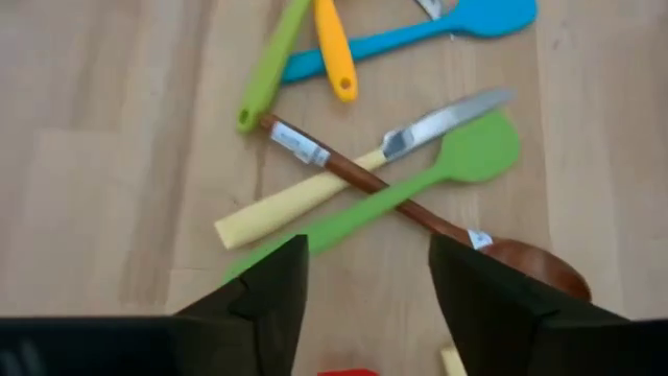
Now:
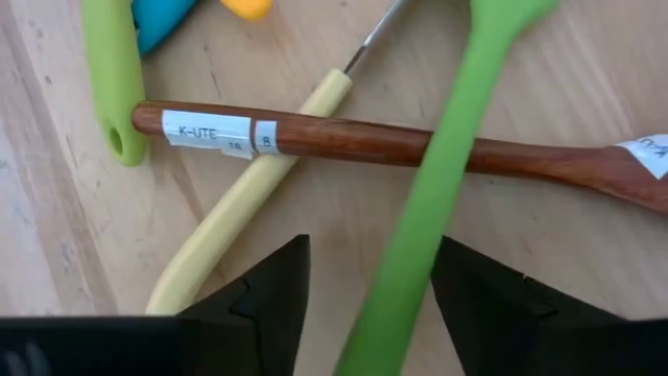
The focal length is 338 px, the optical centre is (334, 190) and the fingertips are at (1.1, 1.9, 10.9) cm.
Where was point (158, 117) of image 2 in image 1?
[275, 121]
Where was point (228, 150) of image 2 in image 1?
[297, 154]
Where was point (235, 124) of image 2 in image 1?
[309, 145]
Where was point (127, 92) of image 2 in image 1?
[265, 100]
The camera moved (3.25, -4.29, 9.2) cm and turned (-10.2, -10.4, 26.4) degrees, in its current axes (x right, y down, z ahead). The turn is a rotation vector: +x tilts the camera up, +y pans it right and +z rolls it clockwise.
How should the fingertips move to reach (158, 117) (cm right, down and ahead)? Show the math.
Match in image 1: (275, 121)
Lens distortion: small
Without the rotation = (275, 121) rotated by (10.2, 10.4, -26.4) degrees = (295, 81)
Parallax in x = 295 - 158 = 137 px
Pixels from centre = 295 - 334 = -39 px
Depth = (focal length * move right - pixels from centre * move ahead) / parallax = (338 * 3.25 - (-39) * 9.2) / 137 = (1098.5 - (-358.8)) / 137 = 1457.3 / 137 = 10.6 cm
Right of the camera = (x - centre x) * depth / focal length = (158 - 334) * 10.6 / 338 = -5.5 cm
Down from the camera = (y - centre y) * depth / focal length = (117 - 190) * 10.6 / 338 = -2.3 cm
From the fingertips = (right, down, depth) - fingertips = (-5.5, -2.3, 10.6) - (1.1, 1.9, 10.9) = (-6.6, -4.2, -0.3) cm
Would closing now pinch that exact spot? no
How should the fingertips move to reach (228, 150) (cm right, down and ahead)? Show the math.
Match in image 1: (297, 154)
Lens distortion: small
Without the rotation = (297, 154) rotated by (10.2, 10.4, -26.4) degrees = (330, 101)
Parallax in x = 330 - 228 = 102 px
Pixels from centre = 330 - 334 = -4 px
Depth = (focal length * move right - pixels from centre * move ahead) / parallax = (338 * 3.25 - (-4) * 9.2) / 102 = (1098.5 - (-36.8)) / 102 = 1135.3 / 102 = 11.1 cm
Right of the camera = (x - centre x) * depth / focal length = (228 - 334) * 11.1 / 338 = -3.5 cm
Down from the camera = (y - centre y) * depth / focal length = (150 - 190) * 11.1 / 338 = -1.3 cm
From the fingertips = (right, down, depth) - fingertips = (-3.5, -1.3, 11.1) - (1.1, 1.9, 10.9) = (-4.6, -3.2, 0.2) cm
Would closing now pinch that exact spot? no
